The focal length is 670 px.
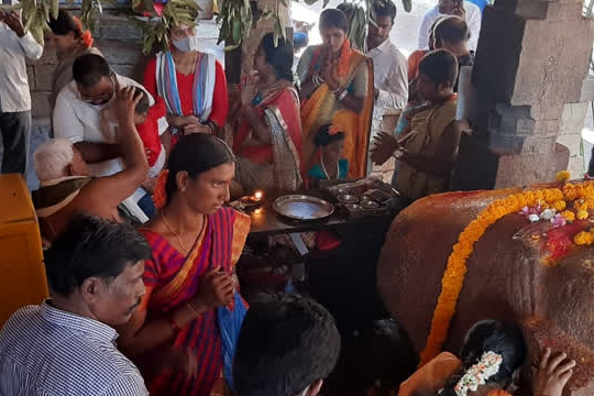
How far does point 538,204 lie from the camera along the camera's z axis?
3.24 metres

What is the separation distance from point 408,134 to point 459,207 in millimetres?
1516

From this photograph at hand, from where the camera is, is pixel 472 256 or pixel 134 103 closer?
pixel 472 256

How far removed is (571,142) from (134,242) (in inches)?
212

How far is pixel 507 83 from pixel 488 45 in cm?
32

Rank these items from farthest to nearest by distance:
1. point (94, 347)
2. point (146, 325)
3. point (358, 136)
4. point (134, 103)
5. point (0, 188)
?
point (358, 136)
point (134, 103)
point (0, 188)
point (146, 325)
point (94, 347)

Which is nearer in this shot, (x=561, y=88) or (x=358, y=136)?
(x=561, y=88)

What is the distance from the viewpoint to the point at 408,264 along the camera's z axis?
3.56 metres

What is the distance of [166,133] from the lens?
522cm

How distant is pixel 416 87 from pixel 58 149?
8.99ft

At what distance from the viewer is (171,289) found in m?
2.84

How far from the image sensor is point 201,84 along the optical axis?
17.1 ft

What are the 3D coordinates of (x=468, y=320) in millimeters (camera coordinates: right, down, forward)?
(798, 572, 3094)

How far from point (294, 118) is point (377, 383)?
7.47 feet

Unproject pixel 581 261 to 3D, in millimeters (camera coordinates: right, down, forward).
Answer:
(1194, 265, 2775)

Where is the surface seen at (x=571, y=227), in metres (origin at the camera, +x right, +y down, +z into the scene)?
(1.26, 0.13, 3.03)

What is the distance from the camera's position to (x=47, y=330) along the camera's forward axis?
1938 mm

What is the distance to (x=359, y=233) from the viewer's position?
4.43 meters

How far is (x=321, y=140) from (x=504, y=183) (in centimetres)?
187

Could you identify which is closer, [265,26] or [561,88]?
[561,88]

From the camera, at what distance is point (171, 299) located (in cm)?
285

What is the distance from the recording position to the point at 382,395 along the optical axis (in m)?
3.90

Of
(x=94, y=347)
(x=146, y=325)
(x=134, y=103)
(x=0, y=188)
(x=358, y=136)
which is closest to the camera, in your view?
(x=94, y=347)
